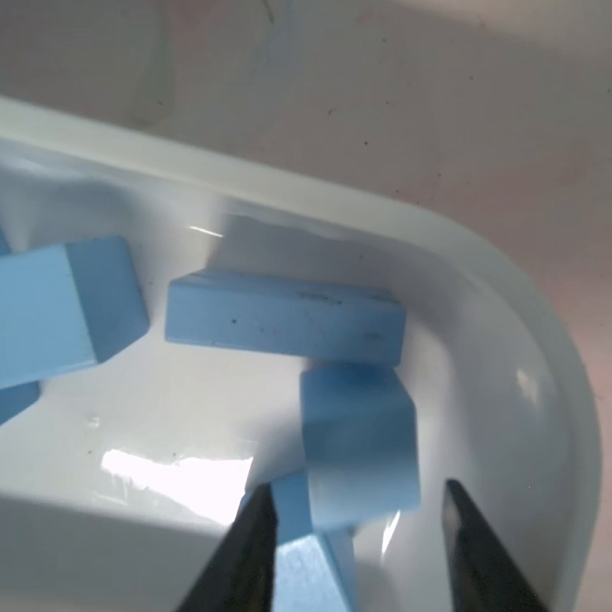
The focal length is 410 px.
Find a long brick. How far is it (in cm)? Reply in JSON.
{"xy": [285, 317], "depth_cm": 10.3}
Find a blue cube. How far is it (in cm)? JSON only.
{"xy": [310, 571], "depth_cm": 10.9}
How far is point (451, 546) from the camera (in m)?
0.083
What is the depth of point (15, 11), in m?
0.120
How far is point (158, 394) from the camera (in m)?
0.132
